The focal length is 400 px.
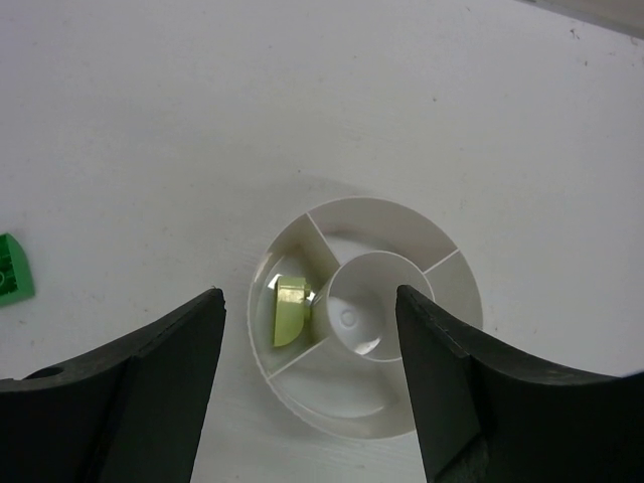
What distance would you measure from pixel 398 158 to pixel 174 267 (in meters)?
0.23

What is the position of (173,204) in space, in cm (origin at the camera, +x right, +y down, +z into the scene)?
(-12.8, -3.4, 33.7)

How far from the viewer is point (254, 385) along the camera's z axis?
0.31 meters

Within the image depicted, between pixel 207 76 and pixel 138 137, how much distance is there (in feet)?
0.29

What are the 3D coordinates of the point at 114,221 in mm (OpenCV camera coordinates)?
(-173, -19, 326)

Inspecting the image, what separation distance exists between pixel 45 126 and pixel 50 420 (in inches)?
14.63

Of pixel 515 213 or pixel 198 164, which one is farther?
pixel 515 213

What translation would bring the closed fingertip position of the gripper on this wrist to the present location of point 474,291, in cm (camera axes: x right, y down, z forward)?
(10.2, 1.1, 10.7)

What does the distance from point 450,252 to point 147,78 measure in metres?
0.31

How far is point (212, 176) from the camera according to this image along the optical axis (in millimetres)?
349

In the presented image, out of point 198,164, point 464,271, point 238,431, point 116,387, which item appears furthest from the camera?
point 198,164

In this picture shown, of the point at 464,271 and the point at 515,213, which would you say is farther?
the point at 515,213

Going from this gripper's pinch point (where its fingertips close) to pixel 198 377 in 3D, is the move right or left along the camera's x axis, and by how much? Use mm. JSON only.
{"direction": "left", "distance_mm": 32}

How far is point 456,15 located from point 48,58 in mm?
418

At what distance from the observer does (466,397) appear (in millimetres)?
76

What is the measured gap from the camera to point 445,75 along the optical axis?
1.368 feet

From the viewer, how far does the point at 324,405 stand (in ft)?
0.96

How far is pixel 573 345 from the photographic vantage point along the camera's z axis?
35.5 cm

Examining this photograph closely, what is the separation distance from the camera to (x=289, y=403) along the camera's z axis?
0.794 ft

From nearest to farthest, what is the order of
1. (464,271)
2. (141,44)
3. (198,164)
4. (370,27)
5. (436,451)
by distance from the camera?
(436,451) < (464,271) < (198,164) < (141,44) < (370,27)

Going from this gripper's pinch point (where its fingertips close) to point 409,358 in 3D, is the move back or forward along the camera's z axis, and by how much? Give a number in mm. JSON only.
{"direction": "back", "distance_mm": 22}

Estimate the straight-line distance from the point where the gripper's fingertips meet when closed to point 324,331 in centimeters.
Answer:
8.8

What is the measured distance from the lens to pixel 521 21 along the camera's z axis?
45.6cm

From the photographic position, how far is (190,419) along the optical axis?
11.1cm

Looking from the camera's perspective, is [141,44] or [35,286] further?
[141,44]

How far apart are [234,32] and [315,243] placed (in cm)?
26.3

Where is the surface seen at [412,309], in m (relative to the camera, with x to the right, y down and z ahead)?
(0.027, 0.020, 0.121)
